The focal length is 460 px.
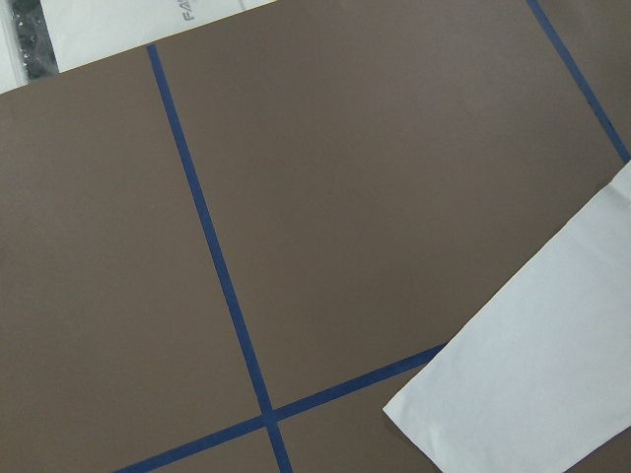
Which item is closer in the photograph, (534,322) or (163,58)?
(534,322)

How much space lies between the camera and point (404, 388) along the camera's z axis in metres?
0.390

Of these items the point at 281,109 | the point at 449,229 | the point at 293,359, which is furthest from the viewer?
the point at 281,109

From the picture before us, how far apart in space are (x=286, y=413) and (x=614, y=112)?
0.425 metres

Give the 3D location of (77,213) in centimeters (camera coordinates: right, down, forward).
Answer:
(-22.7, -2.5, 43.7)

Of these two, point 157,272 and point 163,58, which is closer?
point 157,272

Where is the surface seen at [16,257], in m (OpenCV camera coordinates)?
(-0.280, 0.017, 0.427)

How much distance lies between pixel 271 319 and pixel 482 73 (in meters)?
0.323

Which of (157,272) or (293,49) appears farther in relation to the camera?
(293,49)

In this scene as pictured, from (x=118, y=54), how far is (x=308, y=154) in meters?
0.232

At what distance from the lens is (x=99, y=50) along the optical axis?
0.571 metres

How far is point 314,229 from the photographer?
1.404 feet

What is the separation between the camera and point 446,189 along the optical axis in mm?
435

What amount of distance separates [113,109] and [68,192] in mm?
95

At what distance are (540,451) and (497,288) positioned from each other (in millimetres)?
137

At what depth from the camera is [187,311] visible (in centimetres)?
41.1

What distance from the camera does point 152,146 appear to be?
1.488 feet

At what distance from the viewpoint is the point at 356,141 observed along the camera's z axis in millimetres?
450

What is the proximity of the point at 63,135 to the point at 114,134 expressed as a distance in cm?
5.2

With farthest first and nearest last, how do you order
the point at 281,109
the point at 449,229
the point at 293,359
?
the point at 281,109 → the point at 449,229 → the point at 293,359

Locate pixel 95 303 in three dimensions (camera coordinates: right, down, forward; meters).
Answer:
(-0.200, 0.058, 0.415)

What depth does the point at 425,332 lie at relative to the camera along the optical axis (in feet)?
1.319

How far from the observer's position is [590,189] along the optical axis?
16.99 inches
